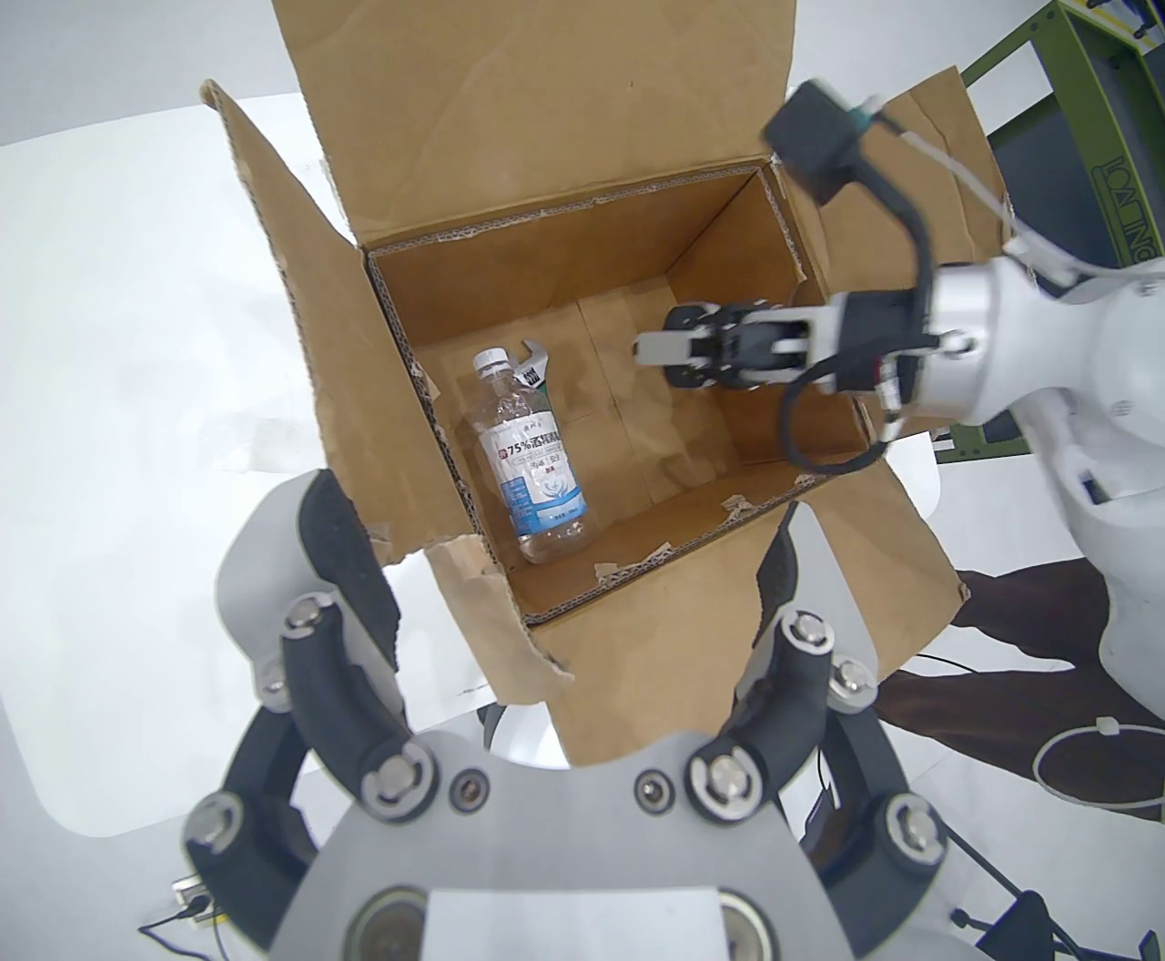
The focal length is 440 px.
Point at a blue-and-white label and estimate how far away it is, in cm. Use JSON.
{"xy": [528, 459], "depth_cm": 34.7}
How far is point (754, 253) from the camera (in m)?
0.35
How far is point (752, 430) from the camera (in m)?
0.44
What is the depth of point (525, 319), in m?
0.42
